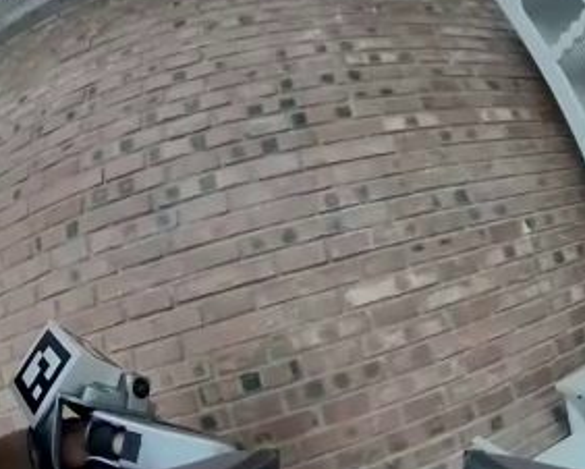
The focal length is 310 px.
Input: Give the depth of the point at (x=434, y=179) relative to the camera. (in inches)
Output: ~29.8 in
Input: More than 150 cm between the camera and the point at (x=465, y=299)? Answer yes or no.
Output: no
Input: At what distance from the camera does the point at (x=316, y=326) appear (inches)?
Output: ~26.0 in
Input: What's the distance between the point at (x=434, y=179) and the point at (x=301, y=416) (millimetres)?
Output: ~658 mm
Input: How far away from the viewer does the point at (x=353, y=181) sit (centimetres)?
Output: ~75.7 cm
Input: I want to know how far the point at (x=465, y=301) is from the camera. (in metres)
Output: ~0.662 m
